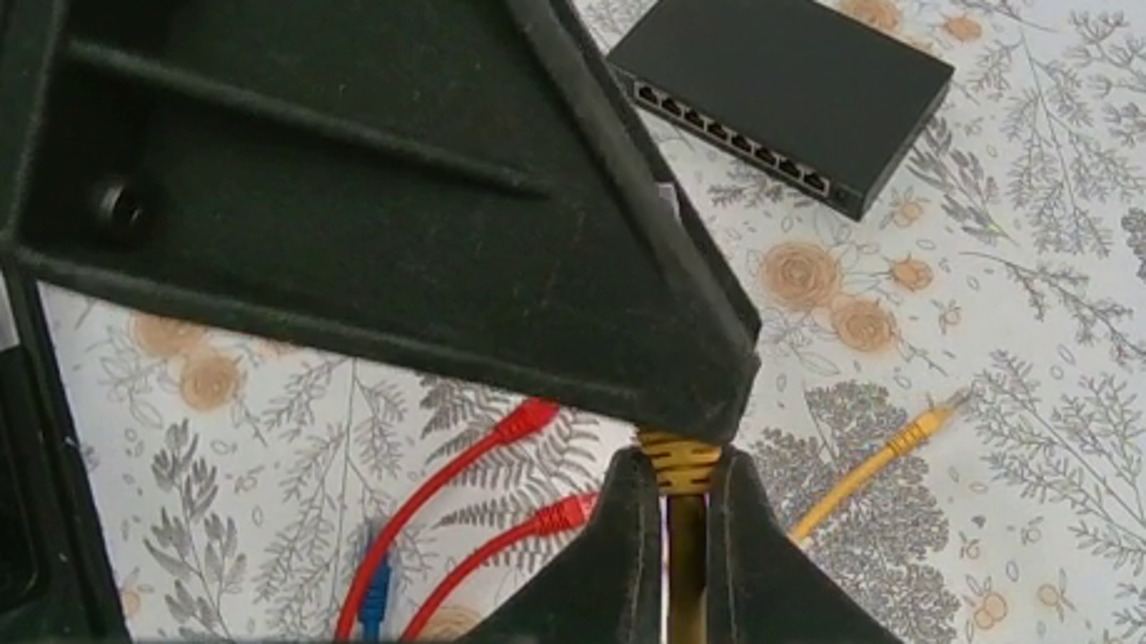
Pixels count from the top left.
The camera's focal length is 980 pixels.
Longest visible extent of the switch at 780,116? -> approx. 159 mm
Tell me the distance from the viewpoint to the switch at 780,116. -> approx. 500 mm
